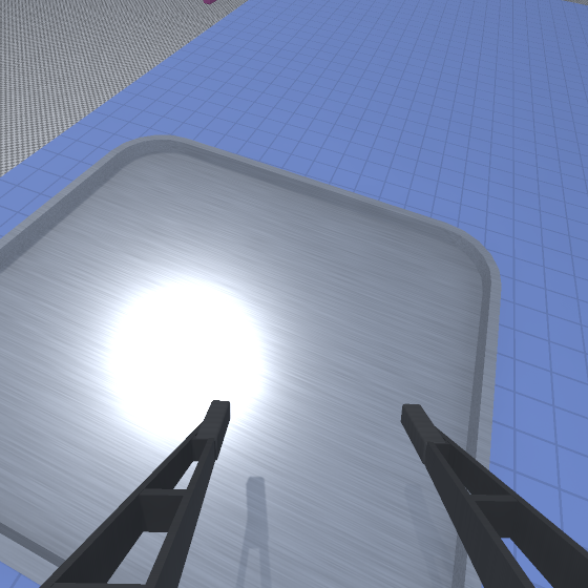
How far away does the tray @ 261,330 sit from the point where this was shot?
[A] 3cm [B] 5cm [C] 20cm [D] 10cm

C

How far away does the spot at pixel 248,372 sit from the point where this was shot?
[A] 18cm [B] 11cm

A

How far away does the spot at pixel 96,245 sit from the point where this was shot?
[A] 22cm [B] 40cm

A

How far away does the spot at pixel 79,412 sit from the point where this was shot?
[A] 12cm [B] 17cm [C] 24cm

B

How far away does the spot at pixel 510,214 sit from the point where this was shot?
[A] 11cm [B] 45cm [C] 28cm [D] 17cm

C

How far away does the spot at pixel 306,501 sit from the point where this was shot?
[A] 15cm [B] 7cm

A

